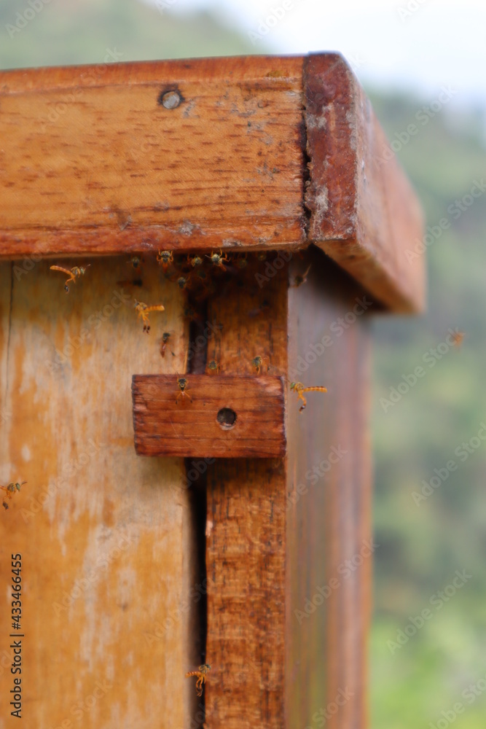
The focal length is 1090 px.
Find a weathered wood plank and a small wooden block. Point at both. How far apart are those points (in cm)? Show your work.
Weathered wood plank: pixel (358, 189), depth ≈ 25.0 cm
Small wooden block: pixel (206, 412), depth ≈ 25.2 cm
Offset in the image plane ≈ 6.2 cm
Depth offset = 25.2 - 25.0 = 0.2 cm
Total distance = √(offset in the image plane² + depth offset²) = √(6.2² + 0.2²) = 6.2 cm
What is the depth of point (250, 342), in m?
0.265
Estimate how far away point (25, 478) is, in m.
0.269
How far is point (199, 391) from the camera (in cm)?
25.2
